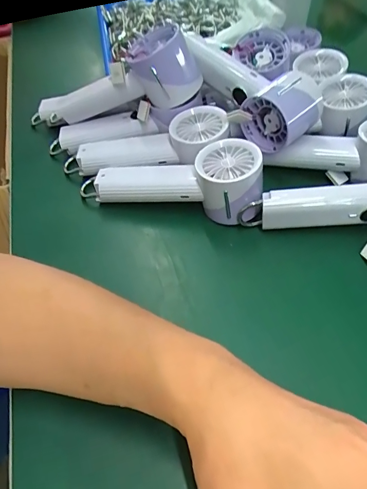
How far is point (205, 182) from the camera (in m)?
0.36
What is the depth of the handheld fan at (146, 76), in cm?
43.3
